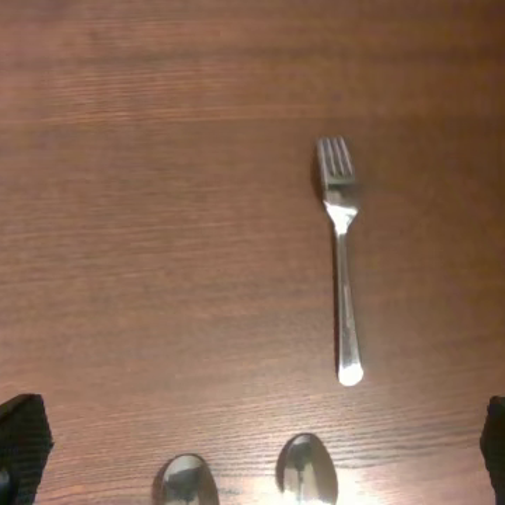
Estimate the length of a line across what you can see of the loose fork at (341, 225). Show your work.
Actual span: about 18.8 cm
Opposite edges: (333, 138), (356, 384)
Span in pixels = sqrt((356 - 333)^2 + (384 - 138)^2) = 247 px
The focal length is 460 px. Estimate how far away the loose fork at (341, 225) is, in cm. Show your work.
Distance from the camera = focal length * actual span / span in pixels = 460 * 18.8 / 247 = 35.0 cm
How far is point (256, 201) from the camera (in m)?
0.331
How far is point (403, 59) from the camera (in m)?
0.354
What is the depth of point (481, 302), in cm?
37.6
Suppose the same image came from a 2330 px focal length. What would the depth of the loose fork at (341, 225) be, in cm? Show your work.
Distance from the camera = focal length * actual span / span in pixels = 2330 * 18.8 / 247 = 177.3 cm
